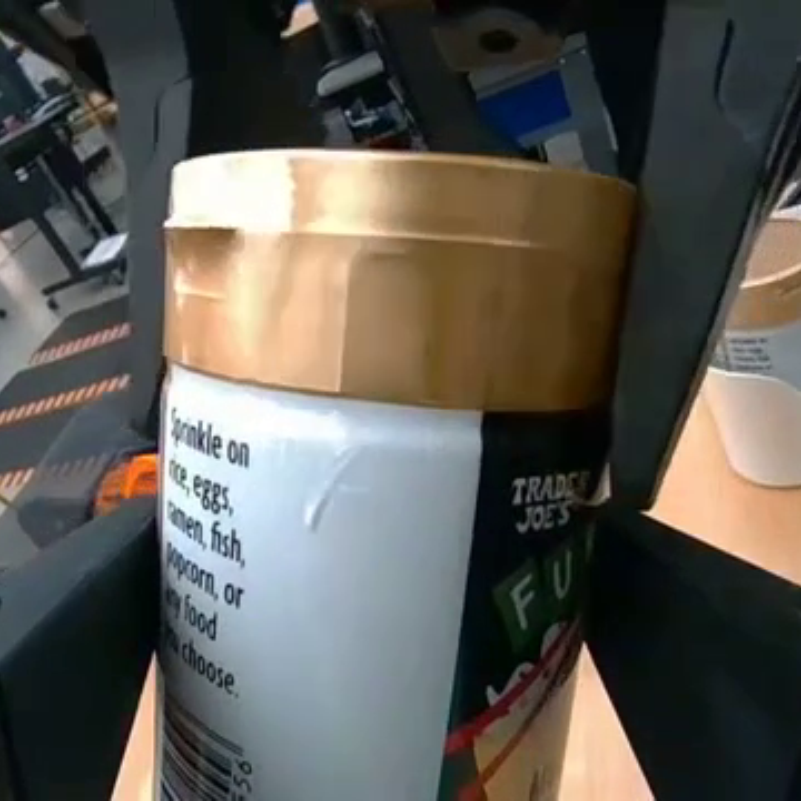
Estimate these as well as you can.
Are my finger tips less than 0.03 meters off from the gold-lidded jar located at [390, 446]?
no
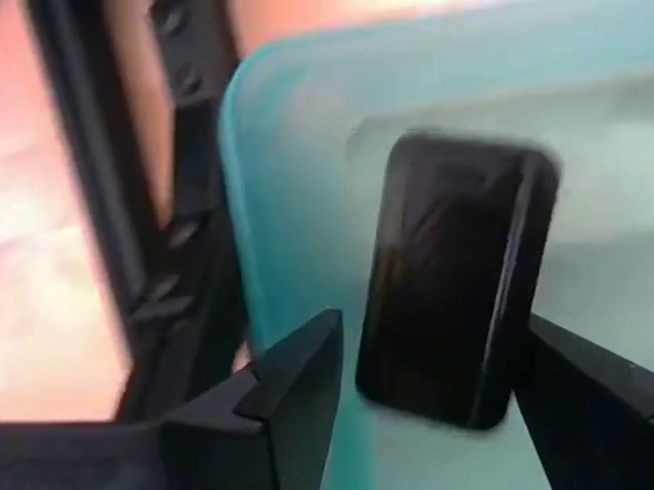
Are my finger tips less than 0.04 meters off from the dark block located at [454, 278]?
yes
